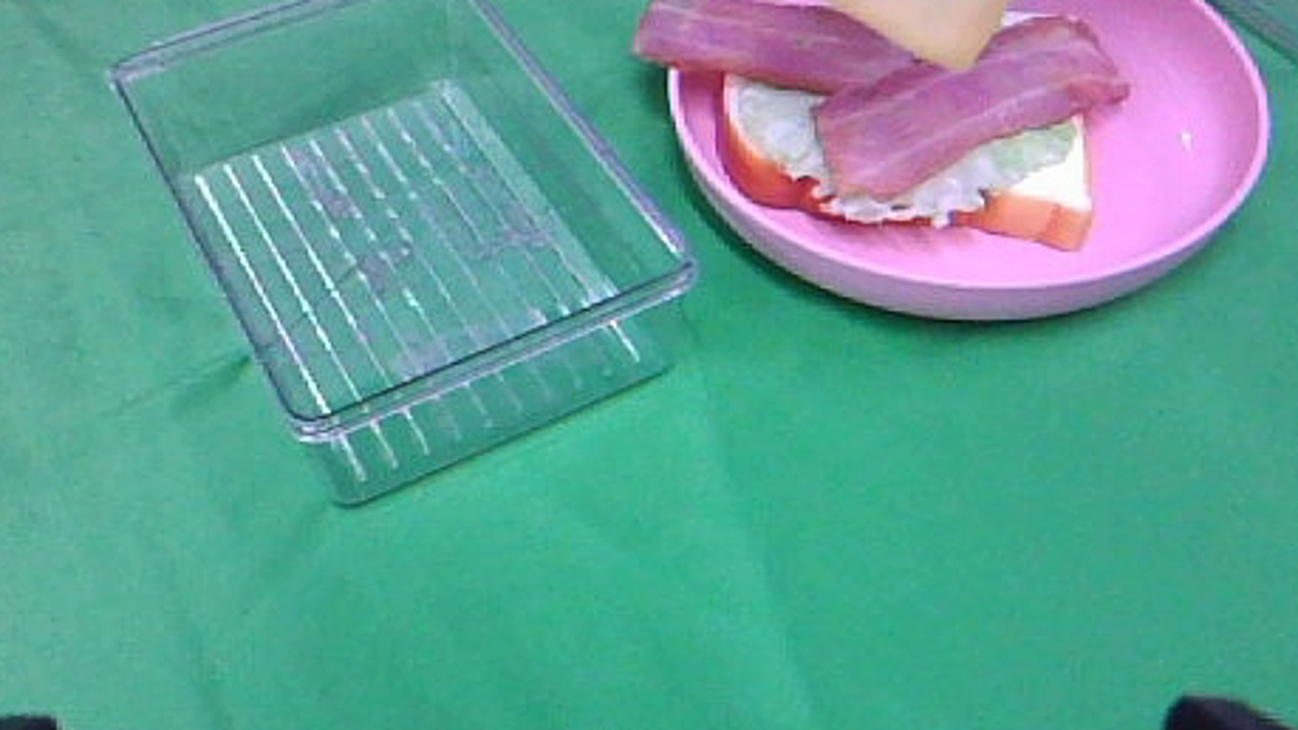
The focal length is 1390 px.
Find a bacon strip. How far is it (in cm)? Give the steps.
Pixel: (694, 26)
Endpoints: (643, 22), (908, 62)
Span in the image = sqrt((908 - 643)**2 + (62 - 22)**2) = 268 px
True span ~ 9.8 cm
Distance = focal length * true span / span in the image = 1390 * 9.8 / 268 = 50.8 cm
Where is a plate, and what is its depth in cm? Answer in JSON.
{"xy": [1177, 154], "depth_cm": 50.9}
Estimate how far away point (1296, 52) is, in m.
0.553
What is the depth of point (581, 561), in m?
0.417
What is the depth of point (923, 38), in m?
0.428
